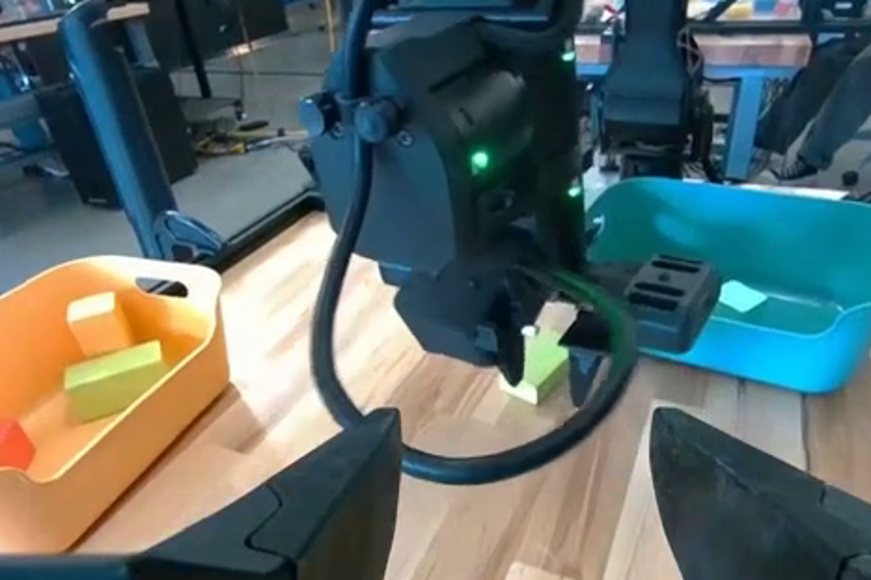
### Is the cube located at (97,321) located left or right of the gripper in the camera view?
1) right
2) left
2

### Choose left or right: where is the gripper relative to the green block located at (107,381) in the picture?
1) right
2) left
1

